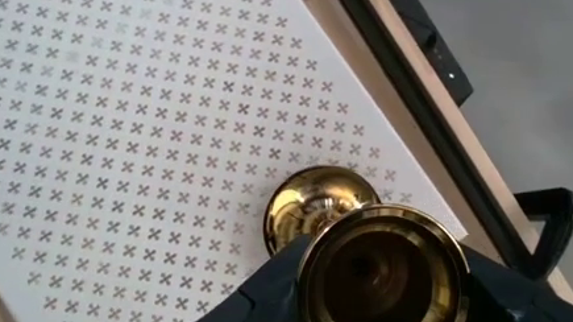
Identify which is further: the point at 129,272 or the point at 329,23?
the point at 329,23

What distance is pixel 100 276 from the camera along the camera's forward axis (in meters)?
0.24

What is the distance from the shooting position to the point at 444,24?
1.32 meters

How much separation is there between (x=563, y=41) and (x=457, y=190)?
1.25 m

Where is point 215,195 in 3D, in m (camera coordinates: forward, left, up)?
(0.247, 0.039, -0.020)

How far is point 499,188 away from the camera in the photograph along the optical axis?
15.16 inches

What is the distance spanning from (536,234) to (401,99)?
18.4 cm

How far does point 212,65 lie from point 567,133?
1.36m

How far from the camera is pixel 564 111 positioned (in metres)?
1.26

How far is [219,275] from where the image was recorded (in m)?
0.24

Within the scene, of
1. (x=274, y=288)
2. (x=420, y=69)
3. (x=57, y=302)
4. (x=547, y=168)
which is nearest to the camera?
(x=274, y=288)

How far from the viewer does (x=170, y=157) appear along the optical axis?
253mm

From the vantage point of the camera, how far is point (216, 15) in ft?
0.86

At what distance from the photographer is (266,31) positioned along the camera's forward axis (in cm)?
26.1

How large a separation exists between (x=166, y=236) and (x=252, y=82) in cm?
10.0

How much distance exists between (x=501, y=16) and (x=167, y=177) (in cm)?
140.4

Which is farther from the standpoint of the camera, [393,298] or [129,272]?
[129,272]

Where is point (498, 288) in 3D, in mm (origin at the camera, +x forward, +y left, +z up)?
(69, -37, -22)

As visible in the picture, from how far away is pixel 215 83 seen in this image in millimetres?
257

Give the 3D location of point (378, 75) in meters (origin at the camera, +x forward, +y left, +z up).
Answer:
(0.416, -0.092, 0.084)

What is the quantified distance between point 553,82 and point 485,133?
29.9cm

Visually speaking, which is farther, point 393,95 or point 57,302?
point 393,95

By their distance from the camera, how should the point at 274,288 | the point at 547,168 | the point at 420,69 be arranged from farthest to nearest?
the point at 547,168 > the point at 420,69 > the point at 274,288
